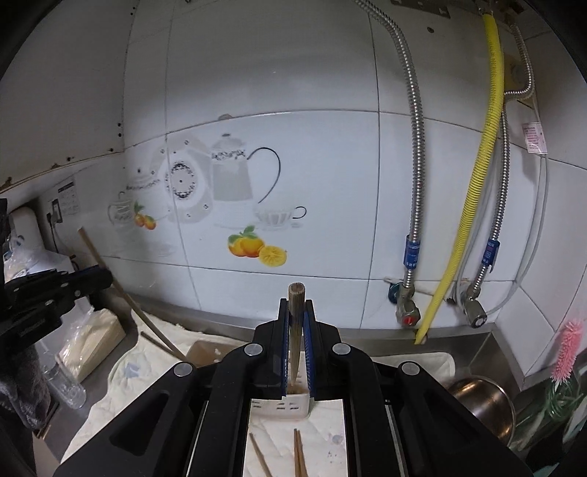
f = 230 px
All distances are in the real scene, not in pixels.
> Kindly provide the distance between the point at (371, 227) and the point at (218, 115).
28.0 centimetres.
> At what distance from the camera does the point at (299, 182) appear?
30.2 centimetres.
> The point at (293, 165) — depth?
29.3 centimetres.
> which is deeper the point at (349, 103) or the point at (371, 227)
The point at (371, 227).
> Of the point at (222, 70) and the point at (115, 232), is the latter farther from the camera?
Yes.
